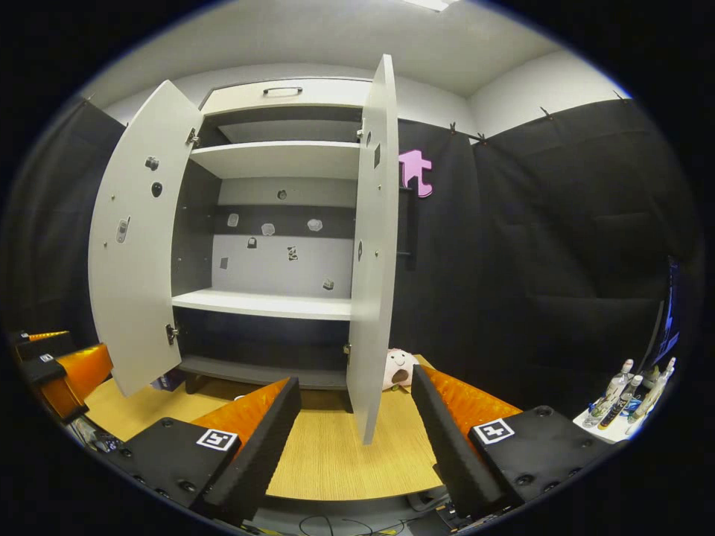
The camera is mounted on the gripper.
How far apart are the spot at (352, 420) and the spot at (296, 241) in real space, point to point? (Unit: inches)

Looks like 26.1 in.

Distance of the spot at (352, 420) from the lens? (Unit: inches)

20.3 in, roughly.

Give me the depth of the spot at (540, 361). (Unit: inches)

It's about 28.9 in away.

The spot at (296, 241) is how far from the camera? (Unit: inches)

It's 31.4 in away.

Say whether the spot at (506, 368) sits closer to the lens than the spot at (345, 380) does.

no

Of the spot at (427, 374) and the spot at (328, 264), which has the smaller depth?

Closer: the spot at (427, 374)

